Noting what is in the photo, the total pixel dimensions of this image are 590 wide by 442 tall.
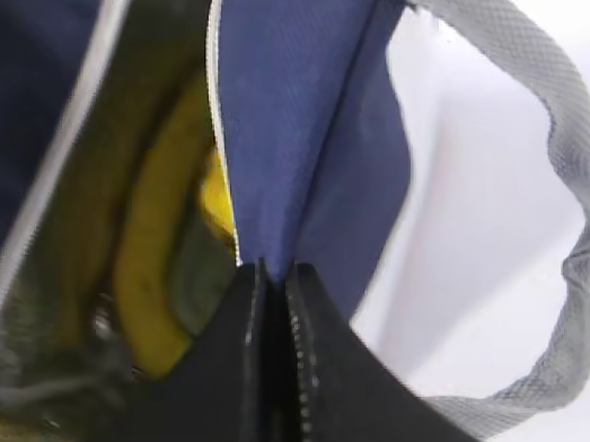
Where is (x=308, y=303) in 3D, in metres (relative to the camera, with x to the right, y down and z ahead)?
(0.002, 0.014, 0.098)

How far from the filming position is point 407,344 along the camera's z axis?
31.5 centimetres

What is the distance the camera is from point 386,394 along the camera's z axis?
0.073m

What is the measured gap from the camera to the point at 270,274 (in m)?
0.110

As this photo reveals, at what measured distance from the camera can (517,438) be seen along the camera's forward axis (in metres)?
0.284

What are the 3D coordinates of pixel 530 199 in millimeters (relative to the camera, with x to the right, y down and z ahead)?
(131, -13, 314)

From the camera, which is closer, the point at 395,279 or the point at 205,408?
the point at 205,408

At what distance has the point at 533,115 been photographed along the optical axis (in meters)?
0.328

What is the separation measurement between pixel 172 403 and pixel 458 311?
26.3 cm

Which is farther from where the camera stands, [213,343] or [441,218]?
[441,218]

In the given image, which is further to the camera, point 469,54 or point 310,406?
point 469,54

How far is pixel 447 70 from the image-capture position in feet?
1.166

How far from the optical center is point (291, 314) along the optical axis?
96 millimetres

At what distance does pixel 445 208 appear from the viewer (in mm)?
329

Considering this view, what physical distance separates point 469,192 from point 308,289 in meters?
0.246

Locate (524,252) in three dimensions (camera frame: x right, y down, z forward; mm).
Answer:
(124, 16, 307)

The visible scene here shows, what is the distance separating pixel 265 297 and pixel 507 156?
26.3 centimetres

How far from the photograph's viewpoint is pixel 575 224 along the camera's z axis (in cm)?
30.2

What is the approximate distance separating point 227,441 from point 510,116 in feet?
1.031

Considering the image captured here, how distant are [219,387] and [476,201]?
27.7cm

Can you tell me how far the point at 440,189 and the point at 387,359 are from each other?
0.103 meters
